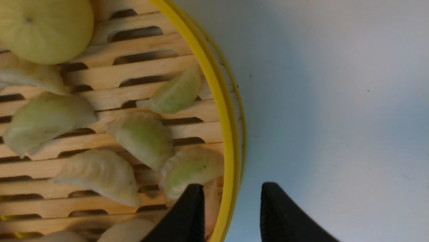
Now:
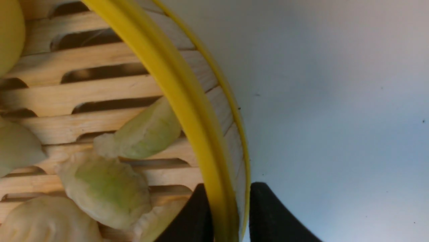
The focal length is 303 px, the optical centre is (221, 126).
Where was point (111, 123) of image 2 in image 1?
[146, 93]
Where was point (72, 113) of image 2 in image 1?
[119, 86]
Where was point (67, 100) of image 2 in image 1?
[116, 77]
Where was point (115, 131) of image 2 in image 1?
[149, 98]
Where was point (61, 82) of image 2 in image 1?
[112, 64]
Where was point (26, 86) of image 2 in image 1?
[87, 68]
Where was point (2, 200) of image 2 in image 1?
[59, 155]
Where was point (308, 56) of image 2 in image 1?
[284, 46]
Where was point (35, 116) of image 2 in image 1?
[91, 89]
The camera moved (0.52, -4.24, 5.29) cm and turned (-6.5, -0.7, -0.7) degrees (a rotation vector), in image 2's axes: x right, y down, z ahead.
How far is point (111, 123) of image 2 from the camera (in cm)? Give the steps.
Match in image 1: (146, 93)
Lens distortion: small
Without the rotation = (146, 93) rotated by (6.5, 0.7, 0.7) degrees = (149, 57)
Disparity in y = 57 - 123 = -66 px
Pixels from centre = 57 - 126 = -69 px
Depth = (focal length * move down - pixels from centre * move ahead) / disparity = (303 * (-4.24) - (-69) * 5.29) / (-66) = (-1284.72 - (-365.01)) / (-66) = -919.71 / (-66) = 13.9 cm
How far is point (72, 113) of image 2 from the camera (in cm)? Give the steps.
Match in image 1: (119, 86)
Lens distortion: small
Without the rotation = (119, 86) rotated by (6.5, 0.7, 0.7) degrees = (122, 49)
Disparity in y = 49 - 113 = -64 px
Pixels from centre = 49 - 126 = -77 px
Depth = (focal length * move down - pixels from centre * move ahead) / disparity = (303 * (-4.24) - (-77) * 5.29) / (-64) = (-1284.72 - (-407.33)) / (-64) = -877.39 / (-64) = 13.7 cm
